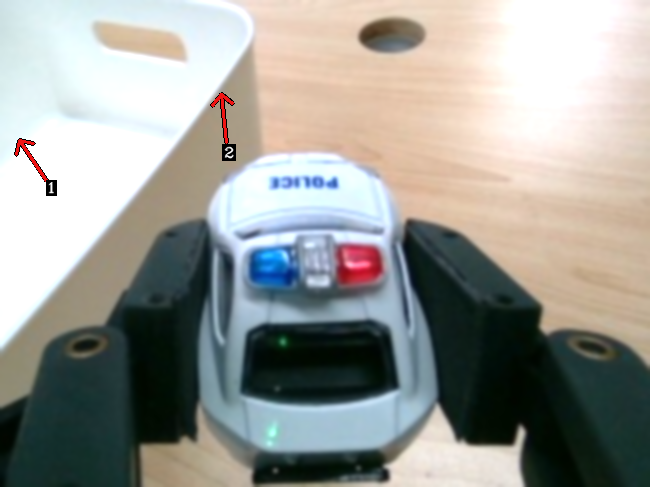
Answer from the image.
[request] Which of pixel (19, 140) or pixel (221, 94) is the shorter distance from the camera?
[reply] pixel (221, 94)
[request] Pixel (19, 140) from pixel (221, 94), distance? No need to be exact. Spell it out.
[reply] eight inches
